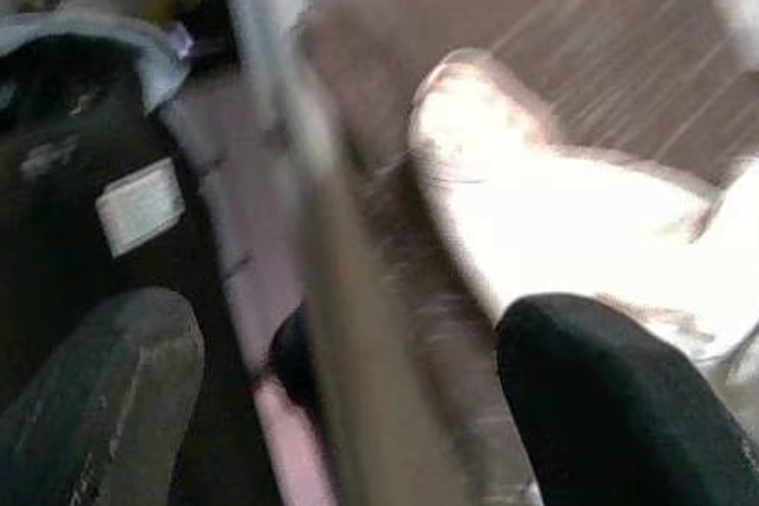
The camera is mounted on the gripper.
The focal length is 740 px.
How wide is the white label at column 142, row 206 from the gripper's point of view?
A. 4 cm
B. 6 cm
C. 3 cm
B
